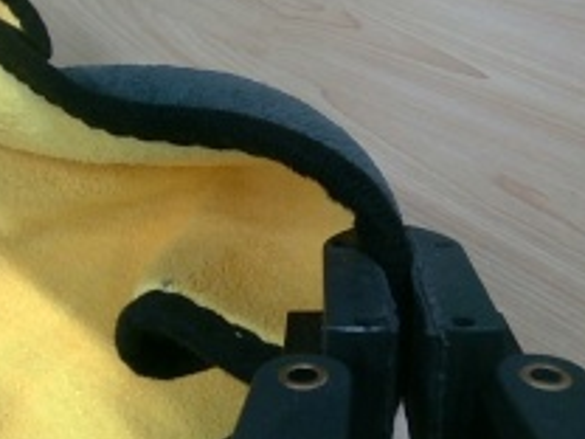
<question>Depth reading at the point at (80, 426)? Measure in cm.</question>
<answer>18.5cm</answer>
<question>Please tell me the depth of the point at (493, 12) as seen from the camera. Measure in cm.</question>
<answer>30.8cm</answer>
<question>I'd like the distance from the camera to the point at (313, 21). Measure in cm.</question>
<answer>31.8cm</answer>
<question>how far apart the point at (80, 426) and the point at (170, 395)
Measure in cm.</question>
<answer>2.8cm</answer>
